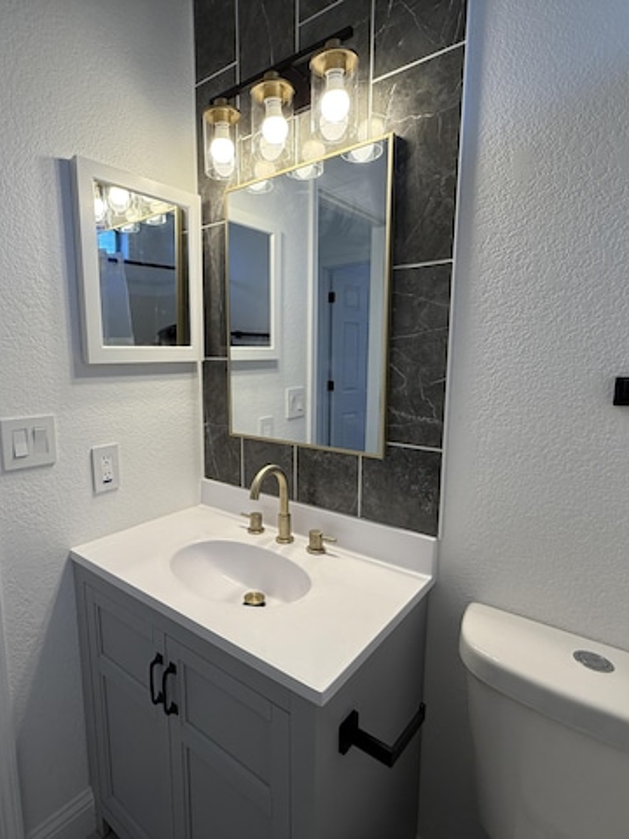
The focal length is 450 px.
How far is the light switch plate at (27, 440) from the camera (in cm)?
107.6
